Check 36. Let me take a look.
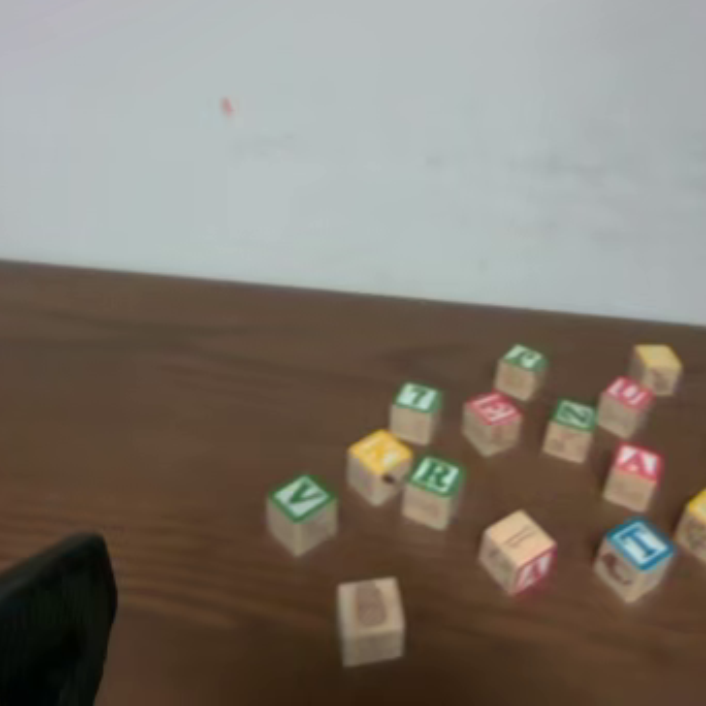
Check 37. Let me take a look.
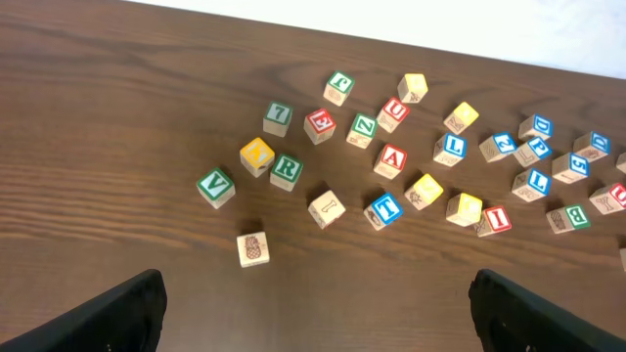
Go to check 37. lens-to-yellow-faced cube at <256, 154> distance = 14.7 in
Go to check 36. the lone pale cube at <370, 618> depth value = 13.2 in
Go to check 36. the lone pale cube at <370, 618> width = 1.3 in
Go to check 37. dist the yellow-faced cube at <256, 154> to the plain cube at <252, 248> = 4.3 in
